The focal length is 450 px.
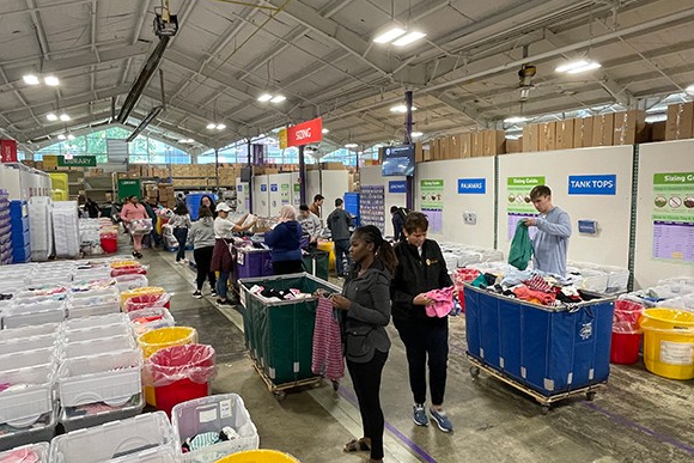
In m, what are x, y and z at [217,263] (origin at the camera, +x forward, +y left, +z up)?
(6.99, 2.02, -0.50)

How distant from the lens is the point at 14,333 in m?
3.49

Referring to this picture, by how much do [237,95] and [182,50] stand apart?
334 cm

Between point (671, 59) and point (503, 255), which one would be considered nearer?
point (503, 255)

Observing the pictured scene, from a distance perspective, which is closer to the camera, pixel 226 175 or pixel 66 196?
pixel 66 196

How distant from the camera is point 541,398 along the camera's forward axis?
3609 mm

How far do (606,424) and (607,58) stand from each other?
10090mm

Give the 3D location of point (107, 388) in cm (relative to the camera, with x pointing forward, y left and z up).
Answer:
(275, 148, -96)

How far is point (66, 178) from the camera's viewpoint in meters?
19.1

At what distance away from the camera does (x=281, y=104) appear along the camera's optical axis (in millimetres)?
15635

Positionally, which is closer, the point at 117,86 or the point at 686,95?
the point at 686,95

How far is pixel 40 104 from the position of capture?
1669cm

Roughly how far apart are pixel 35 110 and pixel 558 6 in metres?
18.4

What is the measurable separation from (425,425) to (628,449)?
139 centimetres

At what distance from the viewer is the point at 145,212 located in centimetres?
1220

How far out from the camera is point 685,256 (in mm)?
5138

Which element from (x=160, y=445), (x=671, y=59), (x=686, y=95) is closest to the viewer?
(x=160, y=445)

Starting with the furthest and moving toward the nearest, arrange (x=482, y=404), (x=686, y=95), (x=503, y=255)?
1. (x=686, y=95)
2. (x=503, y=255)
3. (x=482, y=404)

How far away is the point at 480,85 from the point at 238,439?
1333 cm

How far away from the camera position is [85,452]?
220cm

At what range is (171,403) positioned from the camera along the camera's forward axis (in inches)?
130

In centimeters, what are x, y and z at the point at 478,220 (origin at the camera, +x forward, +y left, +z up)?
(775, -224, 18)

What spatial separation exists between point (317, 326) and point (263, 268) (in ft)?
12.1
